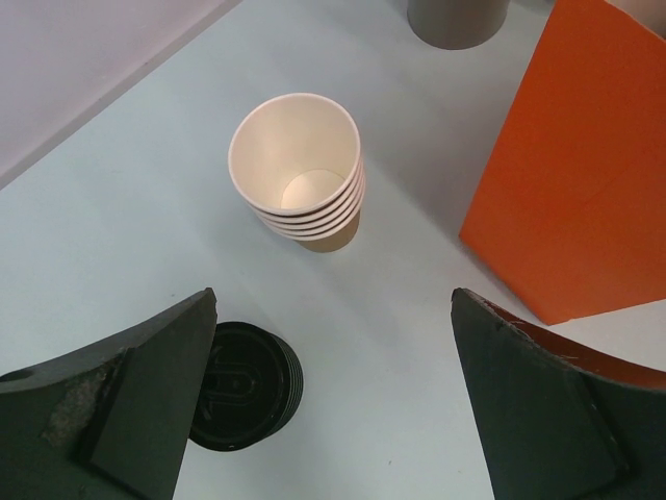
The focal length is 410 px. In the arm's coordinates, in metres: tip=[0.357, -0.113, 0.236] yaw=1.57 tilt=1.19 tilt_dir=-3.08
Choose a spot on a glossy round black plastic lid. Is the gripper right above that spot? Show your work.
Glossy round black plastic lid: at (251, 391)
Going straight down, the gripper lands at: (372, 348)
Gap right in the image ≈ -0.086 m
Gap up in the image ≈ -0.035 m
Image right, in the arm's axes = (cos(yaw), sin(yaw)) = (cos(1.57), sin(1.57)) = (0.001, 1.000)
Image up, in the arm's axes = (-sin(yaw), cos(yaw)) = (-1.000, 0.001)
Move = gap right × image right + gap up × image up = -0.086 × (0.001, 1.000) + (-0.035) × (-1.000, 0.001) = (0.035, -0.086) m
Goal = tip + move = (0.357, -0.113) + (0.035, -0.086) = (0.392, -0.199) m
Length of the move = √(0.035² + (-0.086)²) = 0.093 m
Lined up (within 0.02 m)? 0.093 ≥ 0.02, so no
